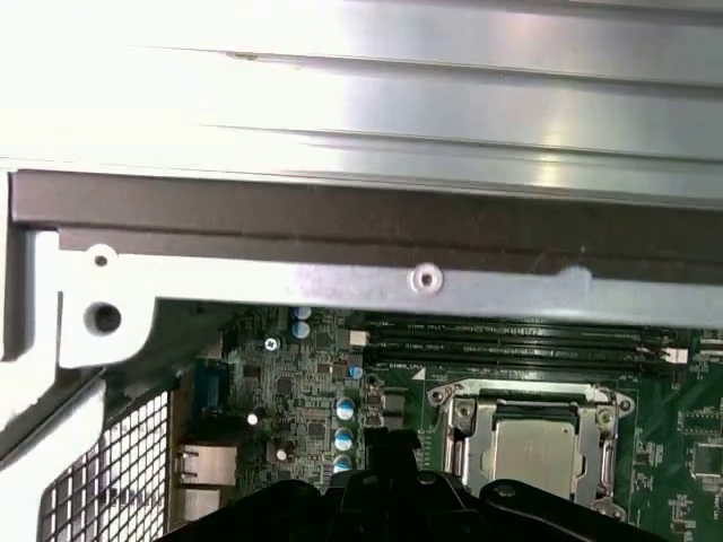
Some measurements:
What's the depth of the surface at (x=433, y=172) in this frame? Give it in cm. The depth is 24.1 centimeters.
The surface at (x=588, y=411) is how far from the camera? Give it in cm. About 21.4 centimeters from the camera.
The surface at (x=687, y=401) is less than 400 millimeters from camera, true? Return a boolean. true
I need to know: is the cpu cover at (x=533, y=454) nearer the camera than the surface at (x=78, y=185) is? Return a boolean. false
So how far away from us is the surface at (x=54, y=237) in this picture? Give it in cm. The surface at (x=54, y=237) sits about 6.9 centimeters away.
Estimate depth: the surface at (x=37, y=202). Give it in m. That's 0.067 meters.
